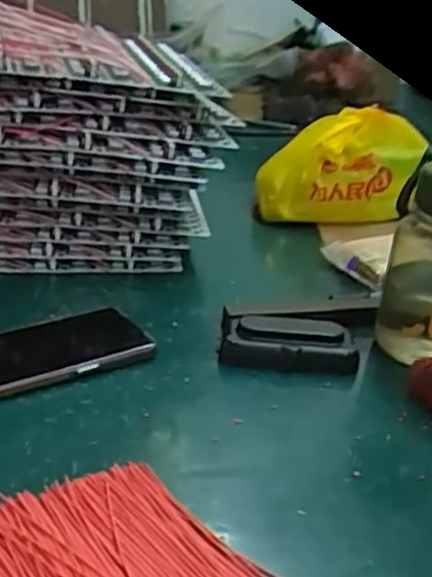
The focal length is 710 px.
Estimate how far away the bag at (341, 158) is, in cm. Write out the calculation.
Opposite edges: (261, 165), (418, 165)
Real size ~ 17.5 cm
Apparent size = 418 - 261 = 157 px
Distance from the camera = focal length * real size / apparent size = 710 * 17.5 / 157 = 79.1 cm
